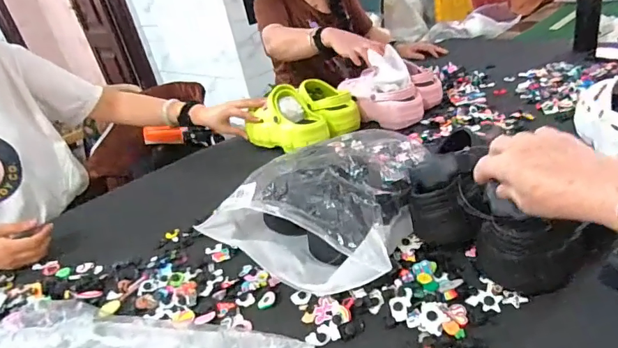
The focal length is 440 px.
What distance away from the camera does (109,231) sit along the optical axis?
80.5 cm

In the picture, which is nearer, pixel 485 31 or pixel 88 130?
pixel 88 130

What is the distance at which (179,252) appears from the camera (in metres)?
0.739

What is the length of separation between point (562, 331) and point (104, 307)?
58.5 centimetres

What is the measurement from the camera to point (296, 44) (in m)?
1.200

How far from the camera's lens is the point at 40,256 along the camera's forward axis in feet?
2.655

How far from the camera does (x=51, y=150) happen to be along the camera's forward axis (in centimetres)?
104.5

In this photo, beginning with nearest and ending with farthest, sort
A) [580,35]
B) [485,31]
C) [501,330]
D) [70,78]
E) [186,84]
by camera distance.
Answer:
[501,330] → [70,78] → [580,35] → [186,84] → [485,31]

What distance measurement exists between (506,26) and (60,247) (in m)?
2.345

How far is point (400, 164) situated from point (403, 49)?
1.002m

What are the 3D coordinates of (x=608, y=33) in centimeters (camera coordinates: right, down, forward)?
(108.5, -51.0, 149.1)

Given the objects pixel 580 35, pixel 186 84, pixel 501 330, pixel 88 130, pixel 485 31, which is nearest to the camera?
pixel 501 330

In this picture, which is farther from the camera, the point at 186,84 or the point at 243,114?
the point at 186,84

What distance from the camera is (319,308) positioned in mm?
548

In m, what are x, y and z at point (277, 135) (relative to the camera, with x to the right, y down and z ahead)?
(-0.069, -0.087, 0.992)

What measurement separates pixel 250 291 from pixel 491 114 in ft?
2.297

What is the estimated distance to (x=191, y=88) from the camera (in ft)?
6.255

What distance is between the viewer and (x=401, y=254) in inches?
23.69

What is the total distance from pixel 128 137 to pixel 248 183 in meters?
1.311

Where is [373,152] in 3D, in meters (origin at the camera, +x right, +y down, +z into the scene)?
(0.106, -0.035, 0.698)

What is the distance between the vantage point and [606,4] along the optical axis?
2180 millimetres

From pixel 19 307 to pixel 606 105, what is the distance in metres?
0.998
